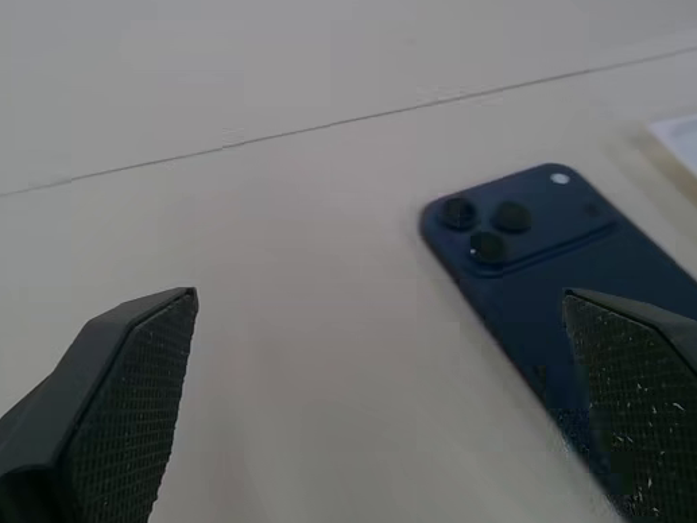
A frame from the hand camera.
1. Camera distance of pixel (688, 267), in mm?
About 208 millimetres from the camera.
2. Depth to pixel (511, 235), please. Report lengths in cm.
20.4 centimetres, roughly.
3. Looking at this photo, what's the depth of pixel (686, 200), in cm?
I'd estimate 22.9 centimetres.
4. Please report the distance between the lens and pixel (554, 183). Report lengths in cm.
Roughly 22.3 centimetres from the viewpoint.
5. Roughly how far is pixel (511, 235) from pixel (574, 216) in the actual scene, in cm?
Just about 3.0 centimetres.
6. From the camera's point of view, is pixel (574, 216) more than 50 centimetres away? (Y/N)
N
